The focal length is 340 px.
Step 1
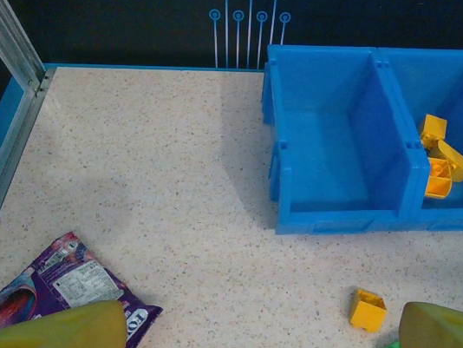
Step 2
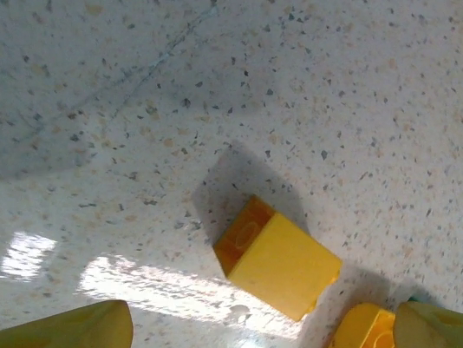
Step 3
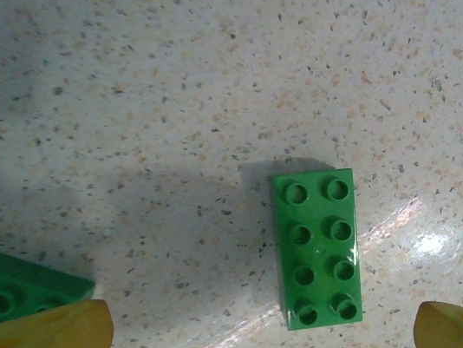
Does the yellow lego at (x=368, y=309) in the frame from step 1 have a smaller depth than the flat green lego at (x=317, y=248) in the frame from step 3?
No.
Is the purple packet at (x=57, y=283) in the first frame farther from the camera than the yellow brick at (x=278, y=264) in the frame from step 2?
Yes.
